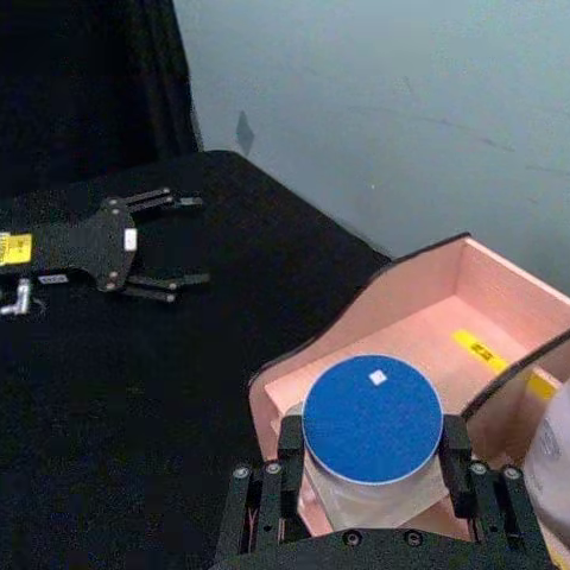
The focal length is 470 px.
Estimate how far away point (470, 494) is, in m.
0.135
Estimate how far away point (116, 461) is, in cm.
35.5
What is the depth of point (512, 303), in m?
0.331
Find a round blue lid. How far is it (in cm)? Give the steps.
Pixel: (373, 418)
Opposite edges: (303, 419), (442, 419)
Span in pixels = 442 - 303 = 139 px
Physical span ≈ 4.5 cm
Depth = focal length * physical span / span in pixels = 470 * 4.5 / 139 = 15.2 cm
